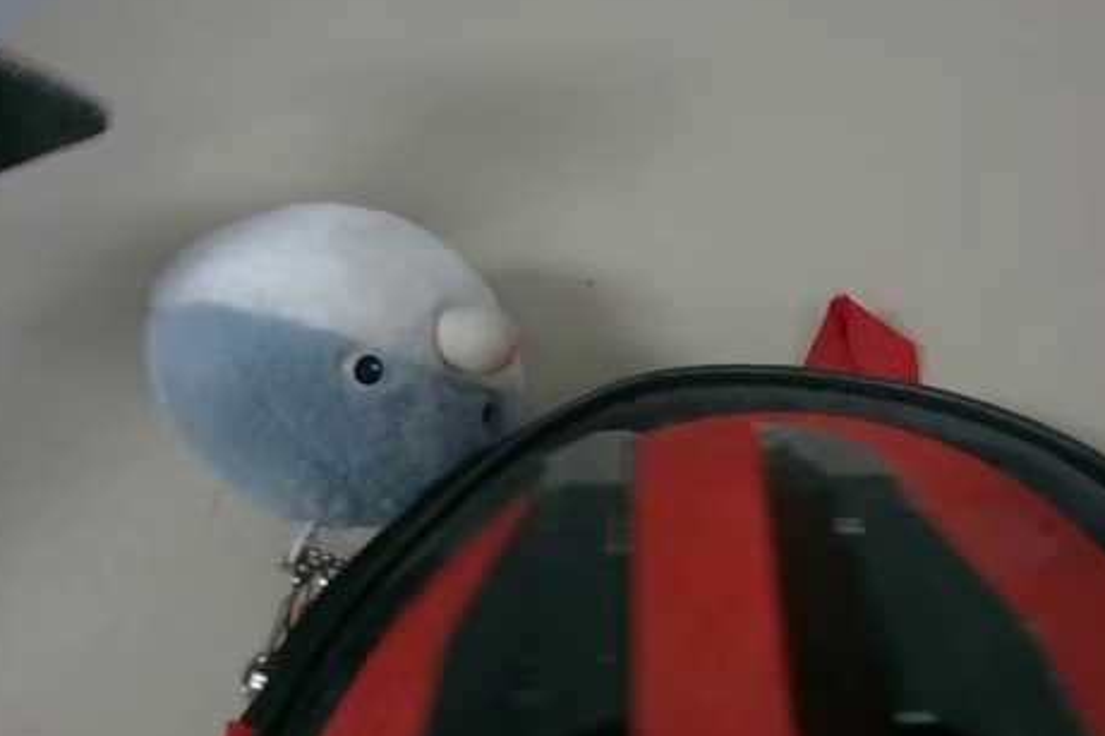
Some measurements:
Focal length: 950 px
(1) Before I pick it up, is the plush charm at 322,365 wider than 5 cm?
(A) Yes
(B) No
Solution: A
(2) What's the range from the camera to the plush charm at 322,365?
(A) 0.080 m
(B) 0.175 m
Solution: B
